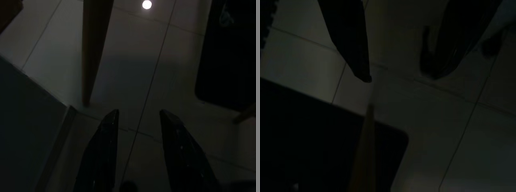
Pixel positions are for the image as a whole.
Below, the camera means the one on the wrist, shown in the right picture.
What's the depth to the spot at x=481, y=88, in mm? The spot at x=481, y=88 sits about 668mm away.
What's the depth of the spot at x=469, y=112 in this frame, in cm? 68.2cm, roughly.
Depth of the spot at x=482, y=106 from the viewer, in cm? The depth is 67.5cm.
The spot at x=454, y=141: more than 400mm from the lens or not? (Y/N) Y
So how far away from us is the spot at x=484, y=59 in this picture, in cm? It's 65.4cm away.
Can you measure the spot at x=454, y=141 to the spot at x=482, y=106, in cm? I get 19.0cm.
